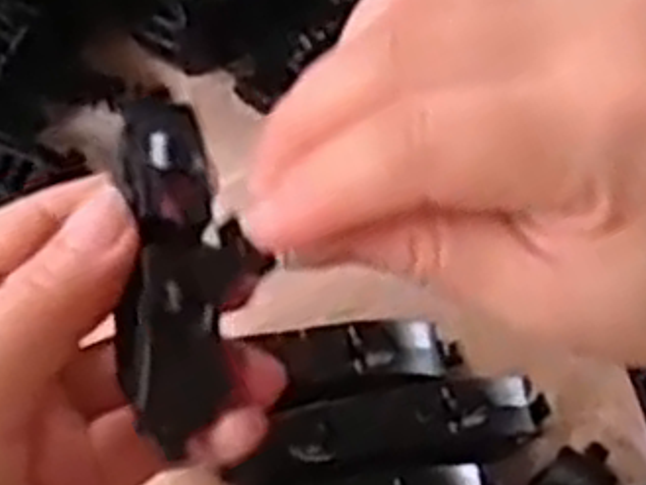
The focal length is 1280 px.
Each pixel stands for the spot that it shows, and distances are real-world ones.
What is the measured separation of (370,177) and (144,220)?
59 mm

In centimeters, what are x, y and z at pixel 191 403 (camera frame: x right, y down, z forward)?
(-2.6, 3.2, 25.9)

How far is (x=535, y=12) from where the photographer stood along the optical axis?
0.23m

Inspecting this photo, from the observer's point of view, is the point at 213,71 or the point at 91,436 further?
the point at 213,71

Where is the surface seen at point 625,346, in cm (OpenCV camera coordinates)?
(5.8, 2.0, 24.5)

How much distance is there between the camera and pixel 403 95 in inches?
8.85

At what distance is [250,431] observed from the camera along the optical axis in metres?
0.26

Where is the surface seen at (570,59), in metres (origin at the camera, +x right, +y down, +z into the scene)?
(0.043, -0.032, 0.221)

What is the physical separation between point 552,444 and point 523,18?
5.30 inches

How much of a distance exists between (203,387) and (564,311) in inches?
2.92

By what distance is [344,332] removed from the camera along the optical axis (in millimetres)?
324

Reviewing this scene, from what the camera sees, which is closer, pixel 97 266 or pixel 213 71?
pixel 97 266

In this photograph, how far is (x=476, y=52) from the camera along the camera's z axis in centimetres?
22.6

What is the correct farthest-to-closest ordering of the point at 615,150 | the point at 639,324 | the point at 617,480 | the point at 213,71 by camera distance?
the point at 213,71 > the point at 617,480 > the point at 639,324 > the point at 615,150

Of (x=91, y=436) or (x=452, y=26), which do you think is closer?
(x=452, y=26)

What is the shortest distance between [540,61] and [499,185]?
0.075ft

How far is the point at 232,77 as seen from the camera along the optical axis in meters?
0.37

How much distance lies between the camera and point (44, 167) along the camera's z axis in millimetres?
347

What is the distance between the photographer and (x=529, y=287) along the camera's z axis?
0.24 metres

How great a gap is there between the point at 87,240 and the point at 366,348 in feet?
0.29

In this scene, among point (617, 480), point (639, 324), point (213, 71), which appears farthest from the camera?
point (213, 71)

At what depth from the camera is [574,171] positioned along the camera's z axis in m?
0.22

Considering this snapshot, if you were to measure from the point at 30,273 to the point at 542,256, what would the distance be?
10.1 centimetres
